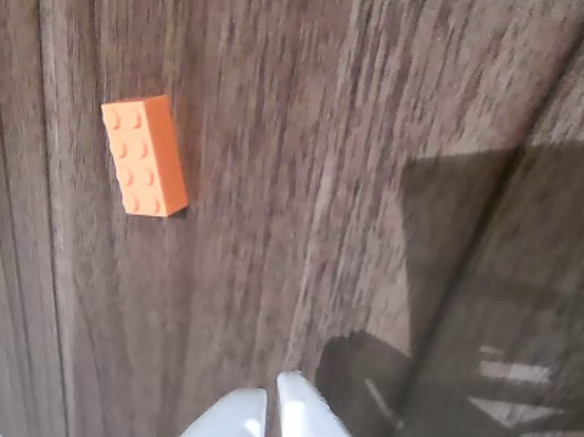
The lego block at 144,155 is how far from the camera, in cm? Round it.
14
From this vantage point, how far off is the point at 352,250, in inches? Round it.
5
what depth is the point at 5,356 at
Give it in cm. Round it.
25
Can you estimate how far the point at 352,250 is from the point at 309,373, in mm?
43
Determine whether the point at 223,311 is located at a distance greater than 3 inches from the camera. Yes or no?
Yes.
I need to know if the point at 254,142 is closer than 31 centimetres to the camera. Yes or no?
Yes.
